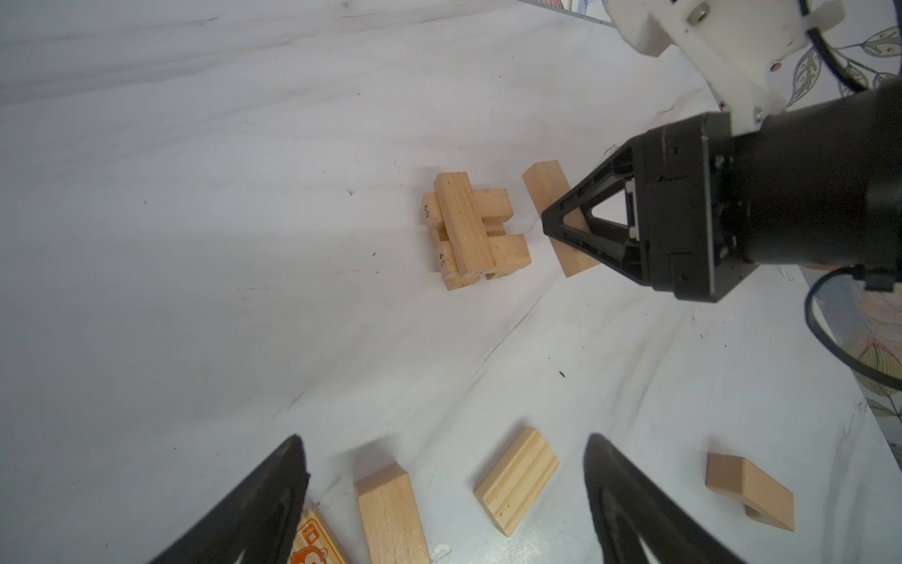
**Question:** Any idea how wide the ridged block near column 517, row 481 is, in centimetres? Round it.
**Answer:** 4 centimetres

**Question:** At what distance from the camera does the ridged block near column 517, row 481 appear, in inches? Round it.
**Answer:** 8 inches

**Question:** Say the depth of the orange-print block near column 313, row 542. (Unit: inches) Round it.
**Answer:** 7 inches

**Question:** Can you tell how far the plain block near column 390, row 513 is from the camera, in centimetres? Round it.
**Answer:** 17 centimetres

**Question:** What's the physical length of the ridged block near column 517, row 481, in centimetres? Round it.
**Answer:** 6 centimetres

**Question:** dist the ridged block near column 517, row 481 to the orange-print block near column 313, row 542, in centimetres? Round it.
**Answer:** 13 centimetres

